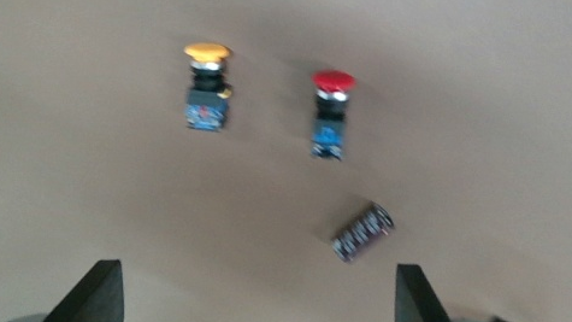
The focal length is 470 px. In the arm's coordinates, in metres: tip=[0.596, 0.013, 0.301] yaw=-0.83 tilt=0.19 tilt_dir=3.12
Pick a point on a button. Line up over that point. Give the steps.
Button: pixel (331, 110)
Going straight down, the gripper lands at: (317, 96)
Gap right in the picture ≈ 0.013 m
Gap up in the picture ≈ -0.013 m
Picture right, in the arm's axes = (cos(yaw), sin(yaw)) = (cos(-0.83), sin(-0.83)) = (0.675, -0.738)
Picture up, in the arm's axes = (-sin(yaw), cos(yaw)) = (0.738, 0.675)
Move = gap right · picture right + gap up · picture up = 0.013 · (0.675, -0.738) + (-0.013) · (0.738, 0.675) = (-0.001, -0.018) m
Goal = tip + move = (0.596, 0.013) + (-0.001, -0.018) = (0.595, -0.005) m
Distance to move = √((-0.001)² + (-0.018)²) = 0.018 m
Lined up before the move (within 0.02 m)? 0.018 < 0.02, so yes
